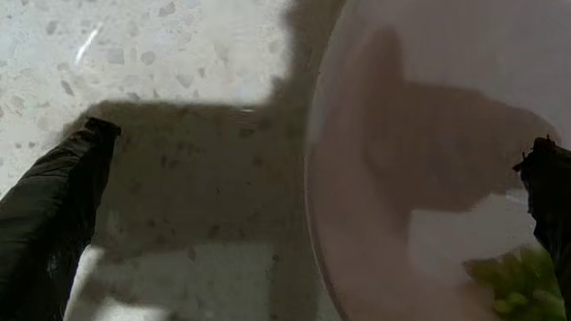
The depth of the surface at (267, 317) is 6.8 inches.
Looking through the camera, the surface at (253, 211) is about 6.5 inches away.
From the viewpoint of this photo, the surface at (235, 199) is 6.4 inches away.
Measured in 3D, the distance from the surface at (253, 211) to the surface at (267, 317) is 1.4 inches.
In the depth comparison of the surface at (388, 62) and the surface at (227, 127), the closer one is the surface at (388, 62).
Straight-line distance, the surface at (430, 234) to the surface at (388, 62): 1.7 inches.
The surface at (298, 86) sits 6.2 inches from the camera.
